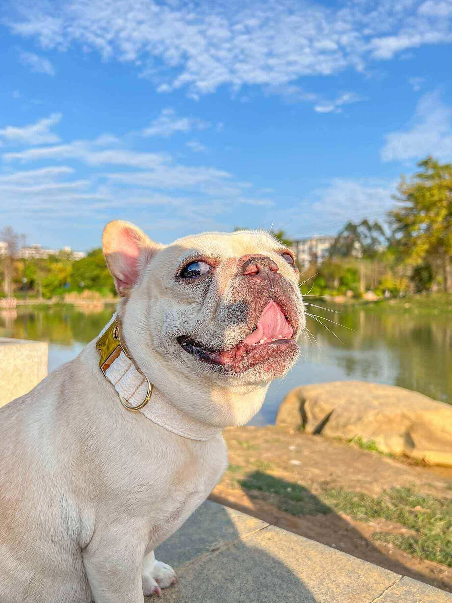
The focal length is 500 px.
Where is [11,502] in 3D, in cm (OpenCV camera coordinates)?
(-87, 82, 204)

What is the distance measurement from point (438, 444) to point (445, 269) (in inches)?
1702

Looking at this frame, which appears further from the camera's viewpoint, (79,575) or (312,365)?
(312,365)

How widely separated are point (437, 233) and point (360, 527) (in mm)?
41756

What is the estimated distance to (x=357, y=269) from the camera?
72.9m

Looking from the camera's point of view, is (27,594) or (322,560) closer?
(27,594)

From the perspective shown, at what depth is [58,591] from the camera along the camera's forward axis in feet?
6.95

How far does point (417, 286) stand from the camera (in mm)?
58278

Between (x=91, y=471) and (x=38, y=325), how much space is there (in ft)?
107

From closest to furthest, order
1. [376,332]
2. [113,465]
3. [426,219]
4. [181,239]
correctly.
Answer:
1. [113,465]
2. [181,239]
3. [376,332]
4. [426,219]

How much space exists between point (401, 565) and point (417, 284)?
58126mm

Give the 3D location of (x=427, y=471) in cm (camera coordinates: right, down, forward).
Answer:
(275, 232, 692)

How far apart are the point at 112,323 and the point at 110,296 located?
7508 cm

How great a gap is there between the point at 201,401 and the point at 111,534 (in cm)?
61

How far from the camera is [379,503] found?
5279mm

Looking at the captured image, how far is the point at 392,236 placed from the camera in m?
60.2

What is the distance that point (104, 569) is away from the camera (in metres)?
1.91

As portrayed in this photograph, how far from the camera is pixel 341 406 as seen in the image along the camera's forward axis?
27.3 ft

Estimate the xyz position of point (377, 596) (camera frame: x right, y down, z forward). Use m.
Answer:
(0.75, 1.46, 2.52)

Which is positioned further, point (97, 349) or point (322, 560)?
point (322, 560)

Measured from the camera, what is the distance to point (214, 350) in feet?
6.72

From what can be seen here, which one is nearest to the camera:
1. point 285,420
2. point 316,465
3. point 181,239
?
point 181,239

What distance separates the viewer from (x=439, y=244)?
143ft
